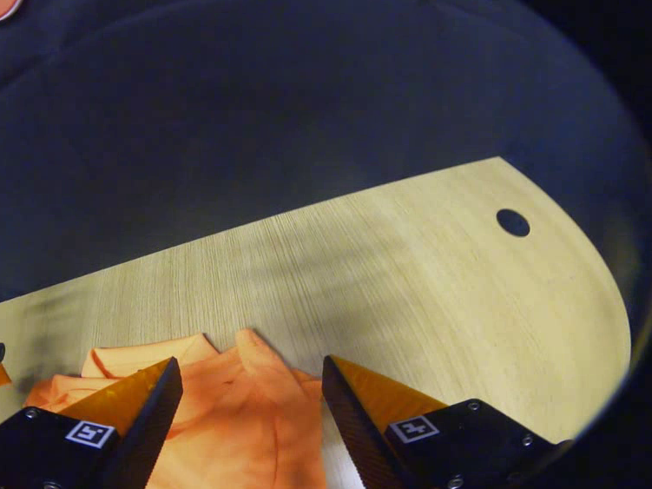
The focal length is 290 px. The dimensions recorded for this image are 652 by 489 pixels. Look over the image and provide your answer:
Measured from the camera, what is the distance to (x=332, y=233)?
31.9 centimetres

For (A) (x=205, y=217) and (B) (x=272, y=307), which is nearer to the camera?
(B) (x=272, y=307)

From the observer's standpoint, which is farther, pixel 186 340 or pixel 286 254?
pixel 286 254

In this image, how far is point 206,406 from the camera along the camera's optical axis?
0.592 feet

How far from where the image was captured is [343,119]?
255 millimetres

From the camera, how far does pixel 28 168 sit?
0.141 metres

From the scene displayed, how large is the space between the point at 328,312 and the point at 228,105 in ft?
0.740

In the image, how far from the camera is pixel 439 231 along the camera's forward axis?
31.0cm

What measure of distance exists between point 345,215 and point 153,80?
26.2 centimetres

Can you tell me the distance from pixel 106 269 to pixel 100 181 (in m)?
0.178

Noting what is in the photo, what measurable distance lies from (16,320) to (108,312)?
24.7 cm

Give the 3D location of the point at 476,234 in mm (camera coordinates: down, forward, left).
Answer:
(-15, 302, -185)

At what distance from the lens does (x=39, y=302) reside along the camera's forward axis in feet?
0.838

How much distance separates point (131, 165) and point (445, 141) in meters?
0.375

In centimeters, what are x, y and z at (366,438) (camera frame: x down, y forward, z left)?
(7.8, 7.8, -2.2)

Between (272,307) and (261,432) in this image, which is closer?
(261,432)

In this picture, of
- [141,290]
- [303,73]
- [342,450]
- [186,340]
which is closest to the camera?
[342,450]

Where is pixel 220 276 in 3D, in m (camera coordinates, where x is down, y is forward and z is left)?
(0.040, 0.286, 0.114)

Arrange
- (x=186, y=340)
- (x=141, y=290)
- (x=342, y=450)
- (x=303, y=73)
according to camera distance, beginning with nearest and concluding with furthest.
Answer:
(x=342, y=450)
(x=303, y=73)
(x=186, y=340)
(x=141, y=290)

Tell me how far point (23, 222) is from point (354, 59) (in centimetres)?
41.8

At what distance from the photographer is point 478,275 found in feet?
0.862

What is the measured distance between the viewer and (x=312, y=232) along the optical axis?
323 millimetres

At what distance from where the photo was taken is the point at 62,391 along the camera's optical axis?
0.155 m
